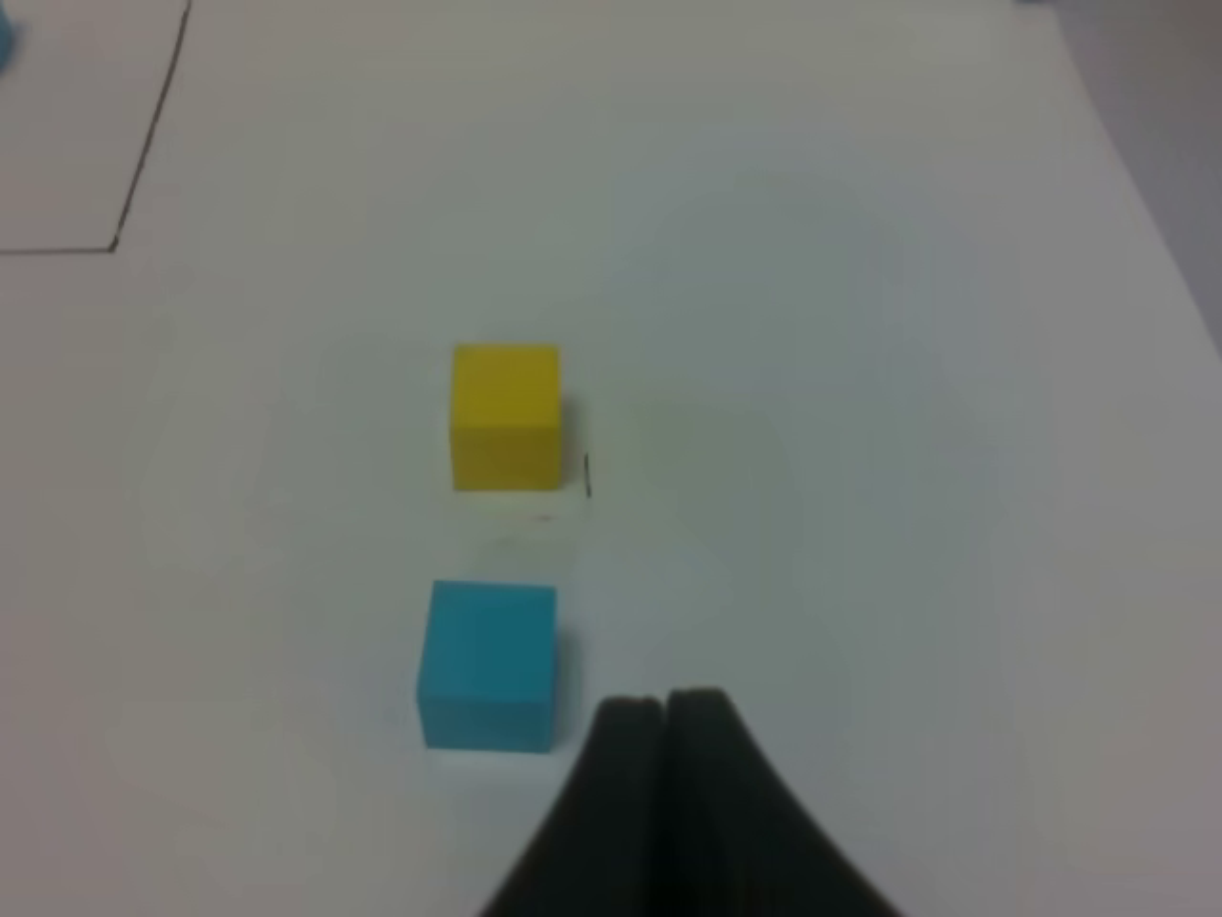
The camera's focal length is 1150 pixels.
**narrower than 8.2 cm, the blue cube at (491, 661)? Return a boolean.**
True

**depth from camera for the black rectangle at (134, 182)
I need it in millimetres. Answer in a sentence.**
The distance between the lens and the black rectangle at (134, 182) is 537 mm.

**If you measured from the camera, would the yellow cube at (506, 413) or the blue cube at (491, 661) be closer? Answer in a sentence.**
Looking at the yellow cube at (506, 413) and the blue cube at (491, 661), what sits nearer the lens is the blue cube.

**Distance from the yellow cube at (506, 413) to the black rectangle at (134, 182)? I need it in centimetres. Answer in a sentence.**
The direct distance between the black rectangle at (134, 182) and the yellow cube at (506, 413) works out to 24.9 cm.

